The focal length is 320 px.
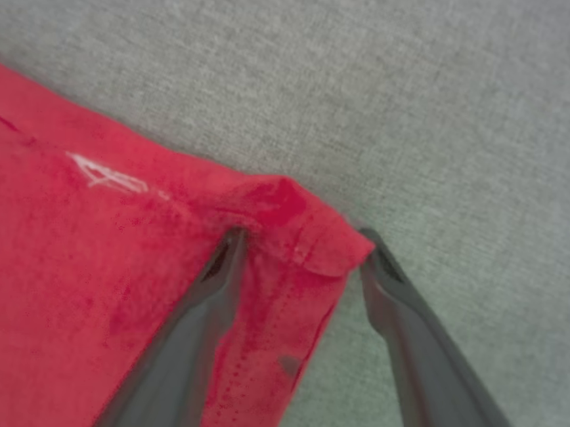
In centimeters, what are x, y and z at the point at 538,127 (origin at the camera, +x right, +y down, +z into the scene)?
(8.5, -2.9, 10.3)

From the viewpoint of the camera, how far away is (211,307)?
76 mm

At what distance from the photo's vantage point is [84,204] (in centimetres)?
9.1

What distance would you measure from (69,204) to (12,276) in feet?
0.09

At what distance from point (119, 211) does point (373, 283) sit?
0.07 metres

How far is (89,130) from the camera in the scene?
0.290 feet

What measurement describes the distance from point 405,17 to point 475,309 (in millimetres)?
98

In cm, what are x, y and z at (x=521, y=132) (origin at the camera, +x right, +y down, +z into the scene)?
(7.9, -2.7, 10.3)

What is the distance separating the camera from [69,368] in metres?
0.09

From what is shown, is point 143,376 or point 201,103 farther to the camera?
point 201,103

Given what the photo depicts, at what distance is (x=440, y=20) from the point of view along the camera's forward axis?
0.323 ft

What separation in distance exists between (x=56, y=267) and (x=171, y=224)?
0.03 m

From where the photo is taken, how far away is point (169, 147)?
0.09 meters

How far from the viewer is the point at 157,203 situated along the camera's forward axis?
9.2cm

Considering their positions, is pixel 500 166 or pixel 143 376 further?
pixel 500 166

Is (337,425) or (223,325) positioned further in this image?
(337,425)

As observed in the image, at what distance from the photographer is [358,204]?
0.10 m

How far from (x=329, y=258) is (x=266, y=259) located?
0.75 inches

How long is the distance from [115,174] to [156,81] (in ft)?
0.09

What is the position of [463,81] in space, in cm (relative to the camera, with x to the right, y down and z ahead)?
(5.7, -4.2, 10.0)

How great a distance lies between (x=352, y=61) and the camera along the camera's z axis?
0.10 m
